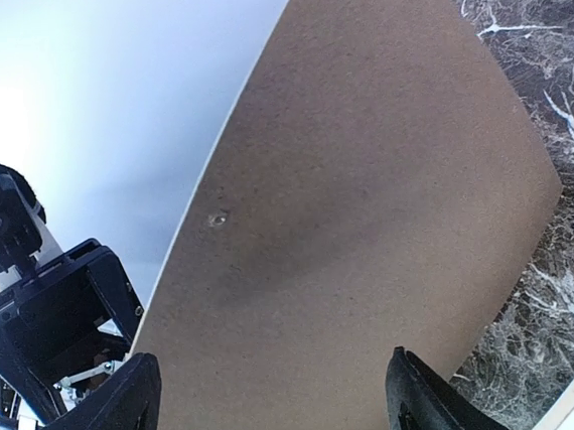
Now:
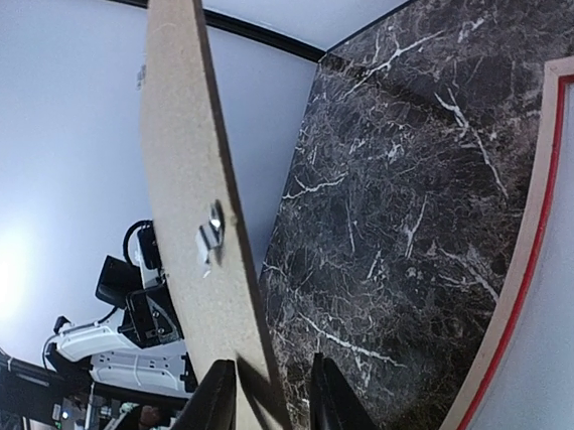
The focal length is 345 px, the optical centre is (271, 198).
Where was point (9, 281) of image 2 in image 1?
out of view
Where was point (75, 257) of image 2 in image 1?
[51, 179]
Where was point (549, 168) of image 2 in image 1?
out of view
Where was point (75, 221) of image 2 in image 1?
[56, 136]
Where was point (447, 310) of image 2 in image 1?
[529, 332]
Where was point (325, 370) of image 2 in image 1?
on the gripper
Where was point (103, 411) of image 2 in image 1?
hidden
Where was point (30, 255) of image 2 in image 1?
out of view
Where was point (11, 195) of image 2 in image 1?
out of view
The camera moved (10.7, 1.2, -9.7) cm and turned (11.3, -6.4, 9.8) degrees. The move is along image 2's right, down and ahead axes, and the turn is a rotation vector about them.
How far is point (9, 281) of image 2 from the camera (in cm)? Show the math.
Match in image 1: out of view, so can't triangulate
Estimated depth ≈ 69.7 cm
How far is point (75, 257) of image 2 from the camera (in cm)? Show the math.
Match in image 1: (51, 179)
Lens distortion: too large to triangulate
Estimated depth ≈ 73.9 cm
